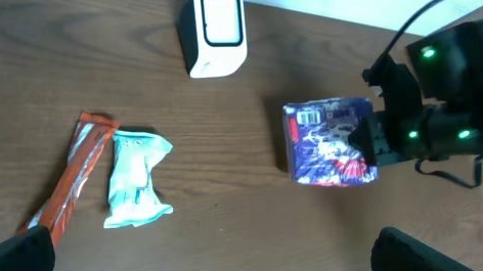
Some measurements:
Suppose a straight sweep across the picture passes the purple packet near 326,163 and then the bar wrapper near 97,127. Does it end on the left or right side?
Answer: left
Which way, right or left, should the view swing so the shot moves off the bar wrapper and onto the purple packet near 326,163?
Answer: right
